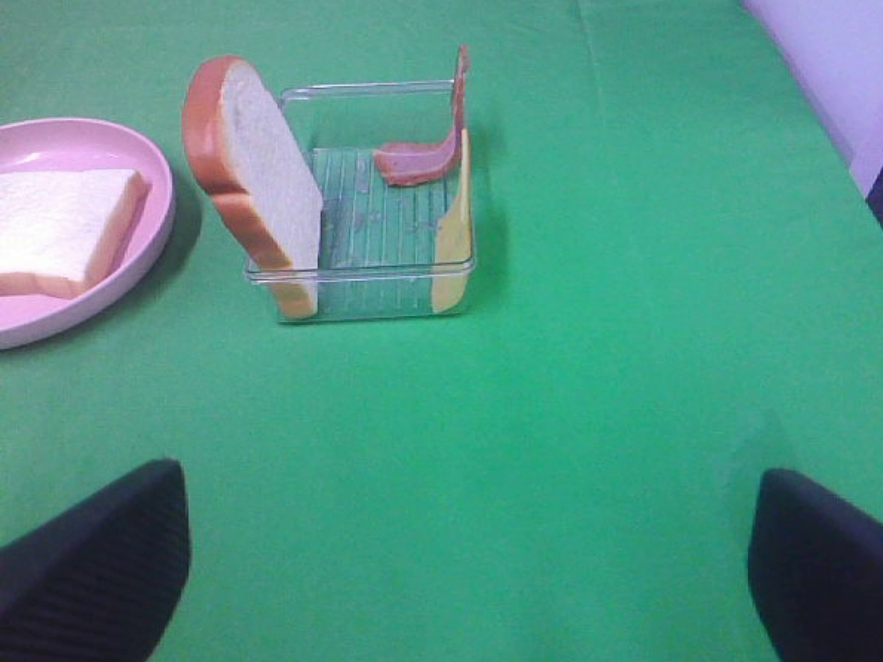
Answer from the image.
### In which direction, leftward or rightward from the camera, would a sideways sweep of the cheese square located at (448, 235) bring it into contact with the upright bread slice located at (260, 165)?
leftward

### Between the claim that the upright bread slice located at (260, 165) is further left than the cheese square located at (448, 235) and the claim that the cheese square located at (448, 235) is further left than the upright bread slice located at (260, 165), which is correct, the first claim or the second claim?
the first claim

